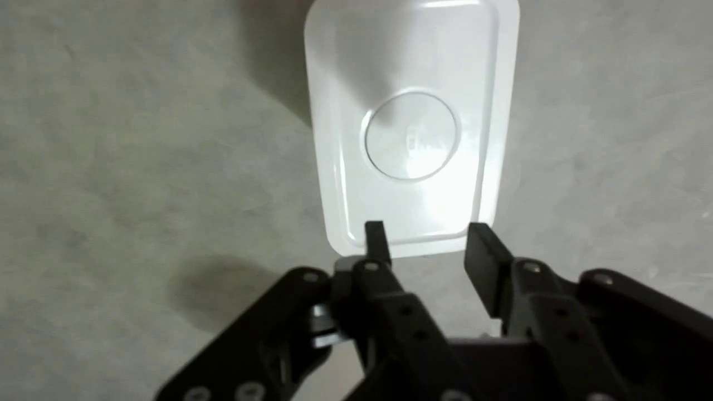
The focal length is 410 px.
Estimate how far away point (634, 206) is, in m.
0.460
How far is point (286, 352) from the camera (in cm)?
10.0
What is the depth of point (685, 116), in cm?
41.0
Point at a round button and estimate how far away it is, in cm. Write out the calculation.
Position in the image: (411, 136)
Opposite edges: (379, 170), (444, 101)
Apparent size = √((444 - 379)² + (170 - 101)²) = 95 px
True size ≈ 5.2 cm
Distance = focal length · true size / apparent size = 410 · 5.2 / 95 = 22.4 cm
